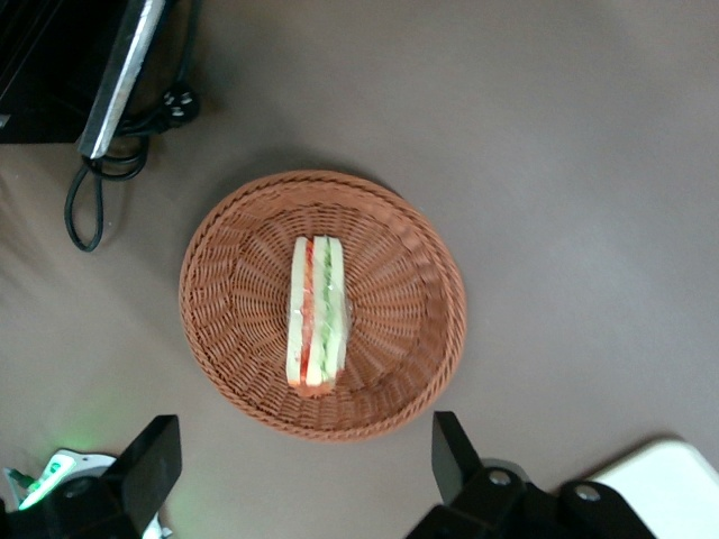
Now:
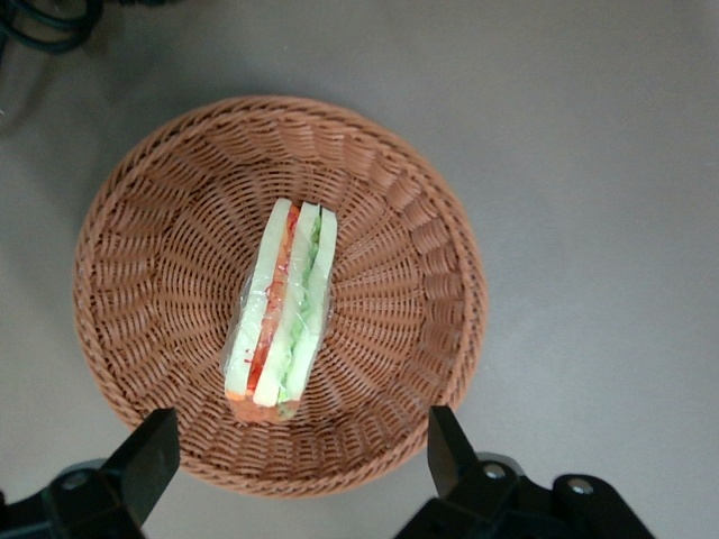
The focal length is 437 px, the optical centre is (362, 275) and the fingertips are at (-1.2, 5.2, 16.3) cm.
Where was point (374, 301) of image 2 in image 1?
[384, 293]
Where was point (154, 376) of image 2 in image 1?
[250, 375]
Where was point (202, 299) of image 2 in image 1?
[267, 316]
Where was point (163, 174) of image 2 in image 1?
[218, 242]
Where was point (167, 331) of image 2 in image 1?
[250, 343]
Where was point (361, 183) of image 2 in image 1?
[352, 210]
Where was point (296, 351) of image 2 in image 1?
[328, 345]
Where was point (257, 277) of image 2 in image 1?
[293, 301]
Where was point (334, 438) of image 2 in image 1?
[382, 393]
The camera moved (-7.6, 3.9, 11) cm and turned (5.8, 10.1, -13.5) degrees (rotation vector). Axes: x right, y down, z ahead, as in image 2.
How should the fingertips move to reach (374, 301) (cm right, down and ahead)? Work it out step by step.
Same point in image 1: (384, 293)
Lens distortion: small
With the camera's turn undone = (384, 293) rotated by (-5.8, -10.1, 13.5) degrees = (297, 333)
Parallax in x = 297 - 374 = -77 px
Pixels from centre = 297 - 362 = -65 px
Depth = (focal length * move right - pixels from centre * move ahead) / parallax = (437 * (-7.6) - (-65) * 11) / (-77) = (-3321.2 - (-715)) / (-77) = -2606.2 / (-77) = 33.8 cm
Right of the camera = (x - centre x) * depth / focal length = (374 - 362) * 33.8 / 437 = 0.9 cm
Down from the camera = (y - centre y) * depth / focal length = (301 - 275) * 33.8 / 437 = 2.0 cm
From the fingertips = (right, down, depth) - fingertips = (0.9, 2.0, 33.8) - (-1.2, 5.2, 16.3) = (2.1, -3.2, 17.5) cm
Would closing now pinch that exact spot? no
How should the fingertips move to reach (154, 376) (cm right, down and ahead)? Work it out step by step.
Same point in image 1: (250, 375)
Lens distortion: small
With the camera's turn undone = (250, 375) rotated by (-5.8, -10.1, 13.5) degrees = (131, 390)
Parallax in x = 131 - 154 = -23 px
Pixels from centre = 131 - 362 = -231 px
Depth = (focal length * move right - pixels from centre * move ahead) / parallax = (437 * (-7.6) - (-231) * 11) / (-23) = (-3321.2 - (-2541)) / (-23) = -780.2 / (-23) = 33.9 cm
Right of the camera ≈ -16.3 cm
Down from the camera ≈ 7.9 cm
From the fingertips = (right, down, depth) - fingertips = (-16.3, 7.9, 33.9) - (-1.2, 5.2, 16.3) = (-15.1, 2.7, 17.6) cm
Would closing now pinch that exact spot? no
